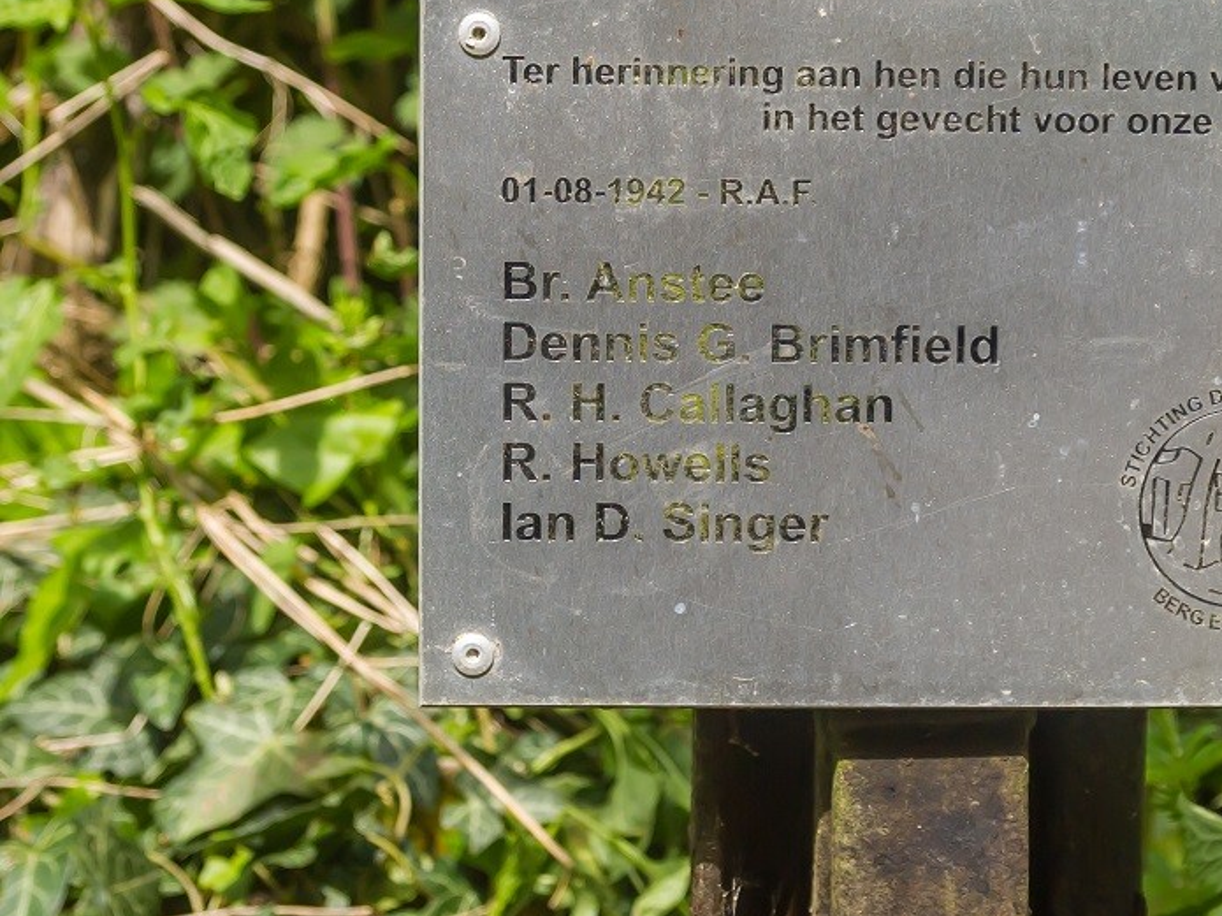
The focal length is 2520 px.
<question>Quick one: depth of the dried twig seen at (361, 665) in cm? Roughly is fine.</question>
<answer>82 cm</answer>
